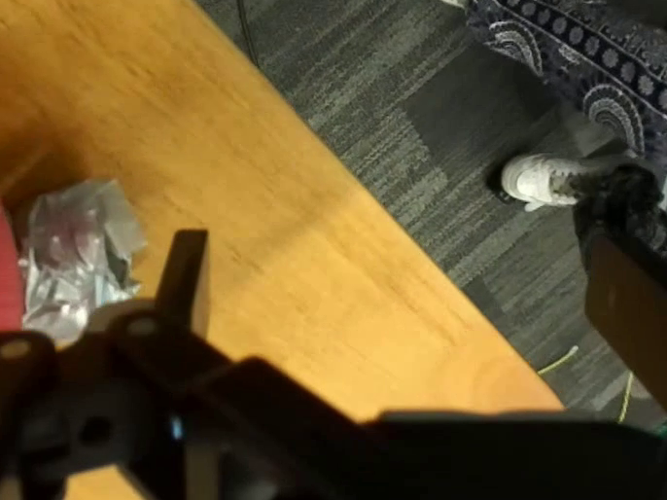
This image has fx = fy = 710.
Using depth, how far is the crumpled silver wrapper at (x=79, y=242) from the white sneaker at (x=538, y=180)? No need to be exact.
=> Approximately 51 inches.
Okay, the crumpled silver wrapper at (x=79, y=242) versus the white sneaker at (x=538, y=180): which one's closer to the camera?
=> The crumpled silver wrapper.
